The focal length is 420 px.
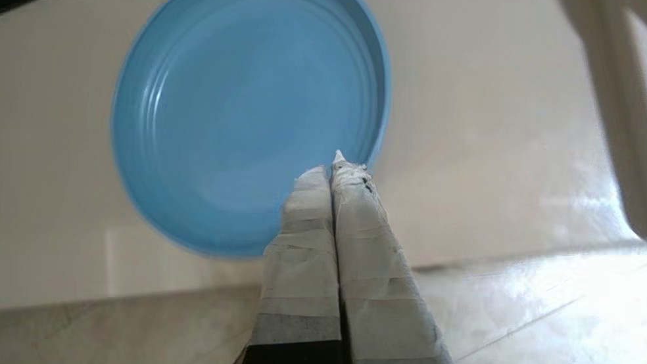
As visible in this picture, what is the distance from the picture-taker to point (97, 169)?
32.4cm

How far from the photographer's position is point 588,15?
24.5cm

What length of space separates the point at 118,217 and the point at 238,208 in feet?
0.334

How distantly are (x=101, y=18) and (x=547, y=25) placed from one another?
328mm

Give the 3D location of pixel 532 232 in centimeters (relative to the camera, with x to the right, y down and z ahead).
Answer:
(11.5, 2.9, 24.0)

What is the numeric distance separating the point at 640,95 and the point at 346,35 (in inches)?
6.36

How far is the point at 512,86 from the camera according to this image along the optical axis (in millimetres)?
253

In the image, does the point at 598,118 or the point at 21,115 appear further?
the point at 21,115

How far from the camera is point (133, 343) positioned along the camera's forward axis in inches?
49.03

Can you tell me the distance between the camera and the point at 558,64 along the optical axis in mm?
248

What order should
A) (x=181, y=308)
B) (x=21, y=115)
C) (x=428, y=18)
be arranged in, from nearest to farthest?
(x=428, y=18) < (x=21, y=115) < (x=181, y=308)

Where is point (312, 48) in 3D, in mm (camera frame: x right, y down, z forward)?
(-8, -90, 288)

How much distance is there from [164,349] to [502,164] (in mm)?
1230

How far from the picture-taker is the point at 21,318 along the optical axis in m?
1.454

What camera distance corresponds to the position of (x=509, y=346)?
102.9cm

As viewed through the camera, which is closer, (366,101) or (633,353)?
(366,101)

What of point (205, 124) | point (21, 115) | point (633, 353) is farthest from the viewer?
point (633, 353)

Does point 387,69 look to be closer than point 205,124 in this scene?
Yes

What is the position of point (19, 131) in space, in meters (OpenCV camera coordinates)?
(-0.266, -0.045, 0.352)

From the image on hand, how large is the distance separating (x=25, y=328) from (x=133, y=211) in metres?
1.574

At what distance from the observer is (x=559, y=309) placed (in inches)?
39.84

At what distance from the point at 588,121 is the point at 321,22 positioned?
17.0cm

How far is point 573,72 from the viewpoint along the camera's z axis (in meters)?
0.246
